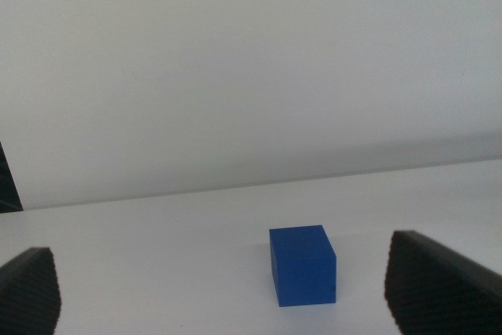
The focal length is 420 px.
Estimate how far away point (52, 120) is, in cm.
59.9
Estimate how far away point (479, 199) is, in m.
0.50
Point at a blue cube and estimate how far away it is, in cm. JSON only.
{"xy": [303, 265], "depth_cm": 35.3}
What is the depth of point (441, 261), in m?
0.09
